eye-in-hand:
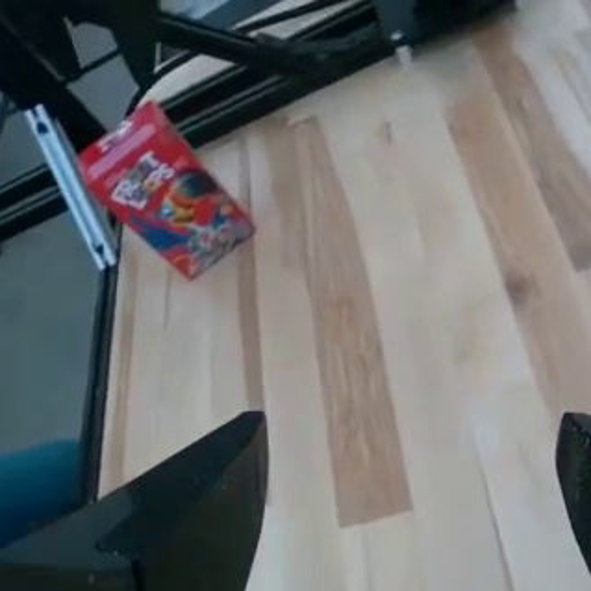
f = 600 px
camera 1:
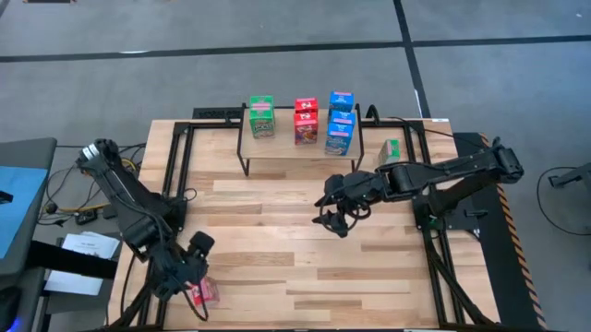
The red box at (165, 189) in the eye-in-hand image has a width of 7.1 centimetres.
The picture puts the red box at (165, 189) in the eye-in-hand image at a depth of 43.8 centimetres.
